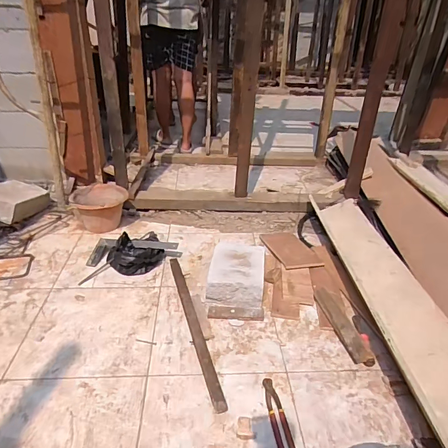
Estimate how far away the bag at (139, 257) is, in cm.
147.9
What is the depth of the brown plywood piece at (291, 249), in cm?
159.8
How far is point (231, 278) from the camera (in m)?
1.304
